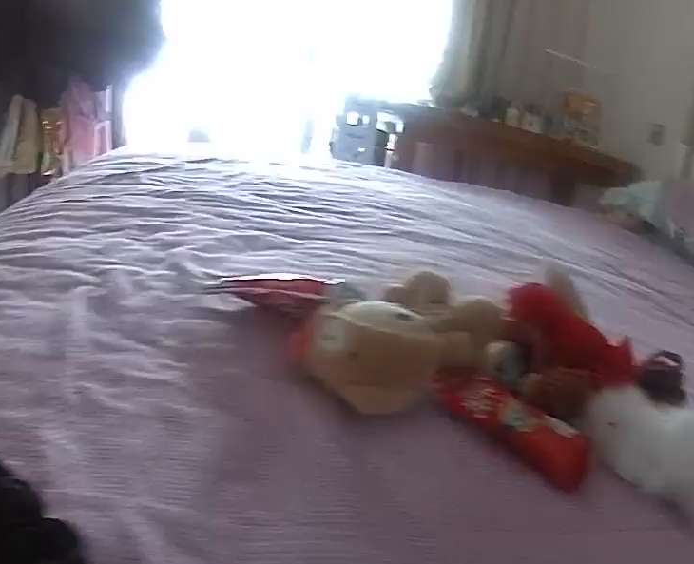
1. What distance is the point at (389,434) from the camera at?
0.31 metres
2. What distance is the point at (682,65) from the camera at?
1.99 metres
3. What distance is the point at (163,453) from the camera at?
0.26 metres
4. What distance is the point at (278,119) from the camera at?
2.71 metres
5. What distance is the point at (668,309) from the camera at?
0.83 metres
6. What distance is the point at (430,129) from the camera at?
2.25 metres
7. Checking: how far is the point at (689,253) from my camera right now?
1.40 metres
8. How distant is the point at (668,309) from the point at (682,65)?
1.74 metres
